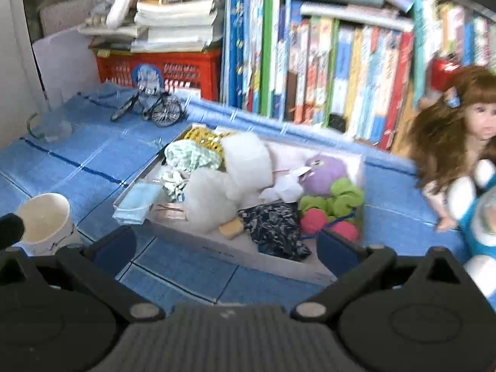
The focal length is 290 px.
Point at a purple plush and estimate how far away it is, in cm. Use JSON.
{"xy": [324, 170], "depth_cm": 38.2}
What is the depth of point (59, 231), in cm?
23.9
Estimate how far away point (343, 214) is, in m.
0.30
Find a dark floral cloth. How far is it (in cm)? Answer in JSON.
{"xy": [272, 226], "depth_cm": 31.2}
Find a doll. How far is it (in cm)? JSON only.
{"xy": [470, 134], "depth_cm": 30.4}
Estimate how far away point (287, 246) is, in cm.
29.0
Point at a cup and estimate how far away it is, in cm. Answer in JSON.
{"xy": [46, 222], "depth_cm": 27.3}
